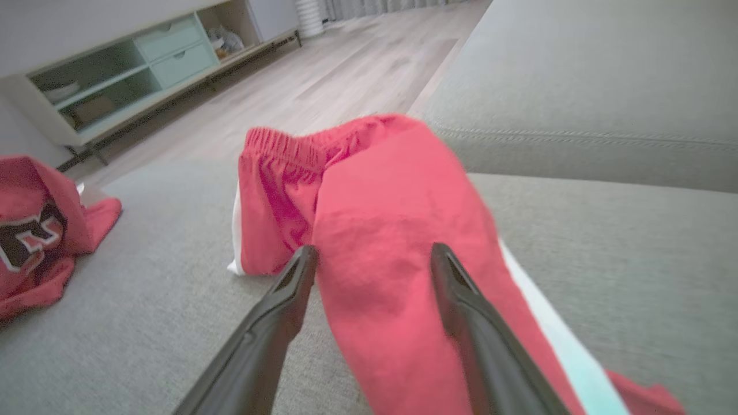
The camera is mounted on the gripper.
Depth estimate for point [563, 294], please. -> 5 in
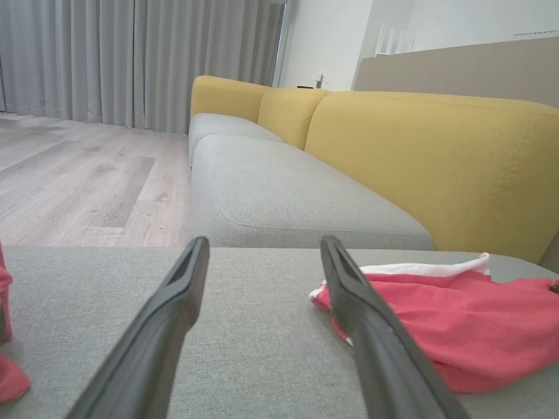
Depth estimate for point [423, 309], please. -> 9 in
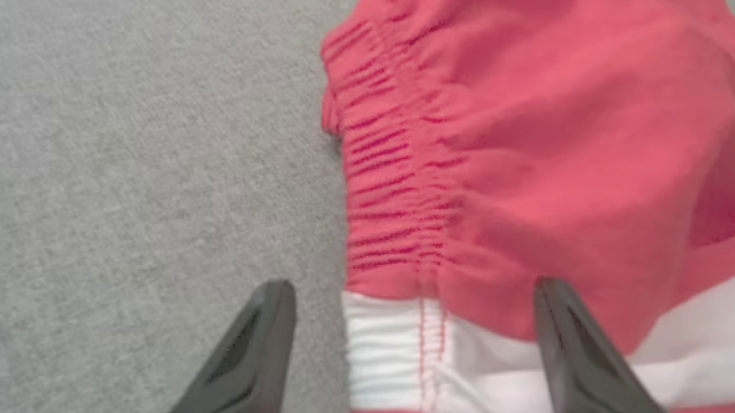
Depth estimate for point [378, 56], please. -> 5 in
